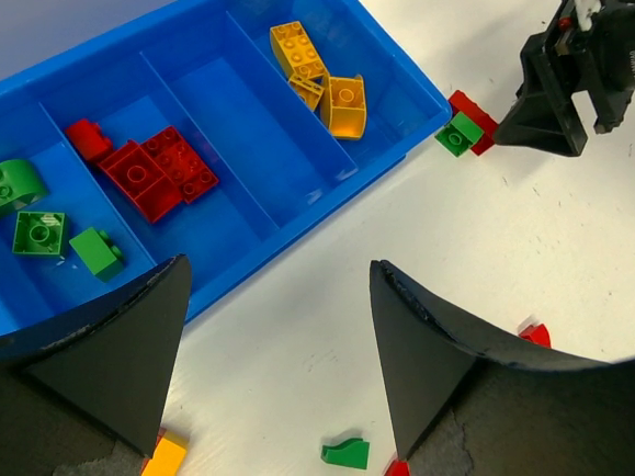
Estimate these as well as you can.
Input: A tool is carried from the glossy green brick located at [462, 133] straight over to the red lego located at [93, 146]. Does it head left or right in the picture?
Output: left
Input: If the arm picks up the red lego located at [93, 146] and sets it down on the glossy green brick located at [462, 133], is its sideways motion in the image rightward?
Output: yes
